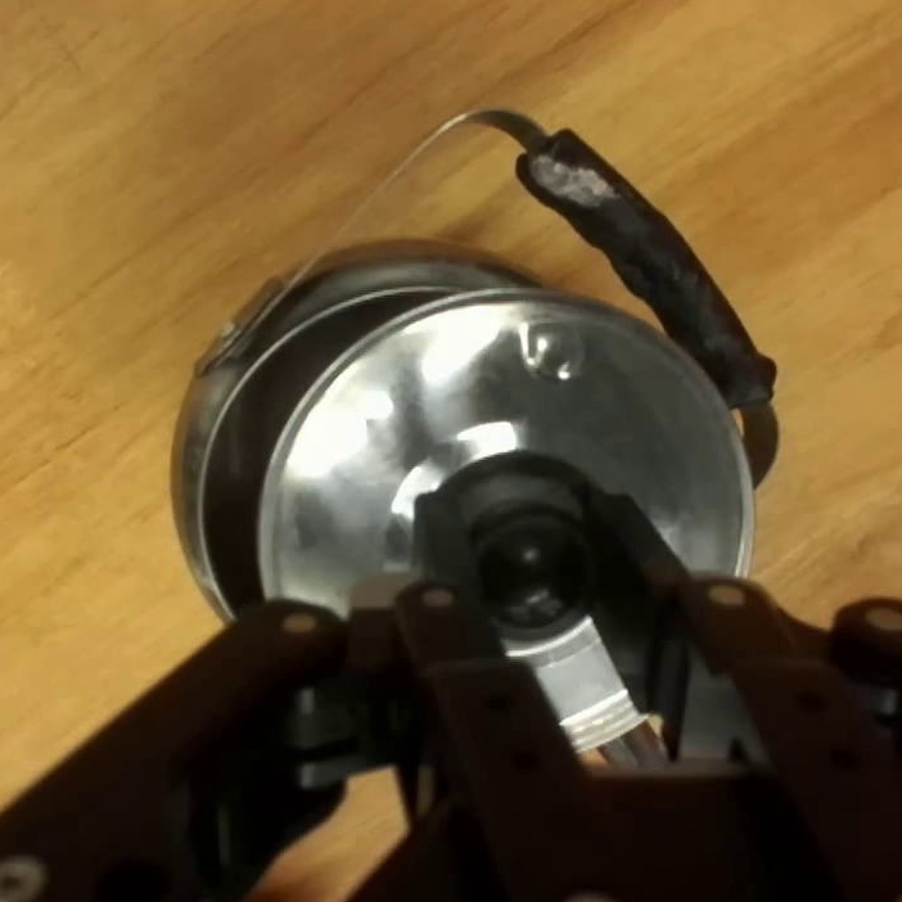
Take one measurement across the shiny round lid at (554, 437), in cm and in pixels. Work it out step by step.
True span ≈ 8.7 cm
Opposite edges: (269, 465), (733, 420)
Apparent span = √((733 − 269)² + (465 − 420)²) = 466 px
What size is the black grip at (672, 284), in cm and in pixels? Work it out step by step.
True span ≈ 7.6 cm
Opposite edges: (539, 142), (772, 391)
Apparent span = √((772 − 539)² + (391 − 142)²) = 341 px
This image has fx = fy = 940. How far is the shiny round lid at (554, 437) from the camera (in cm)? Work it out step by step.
Distance from the camera = focal length × true span / apparent span = 940 × 8.7 / 466 = 17.5 cm
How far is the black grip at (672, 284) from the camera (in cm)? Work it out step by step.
Distance from the camera = focal length × true span / apparent span = 940 × 7.6 / 341 = 21.0 cm
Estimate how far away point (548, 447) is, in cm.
17.2
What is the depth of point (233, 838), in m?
0.102
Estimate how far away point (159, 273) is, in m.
0.259
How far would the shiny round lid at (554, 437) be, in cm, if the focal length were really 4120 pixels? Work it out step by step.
Distance from the camera = focal length × true span / apparent span = 4120 × 8.7 / 466 = 76.9 cm
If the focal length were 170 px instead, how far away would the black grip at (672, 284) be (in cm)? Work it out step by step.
Distance from the camera = focal length × true span / apparent span = 170 × 7.6 / 341 = 3.8 cm
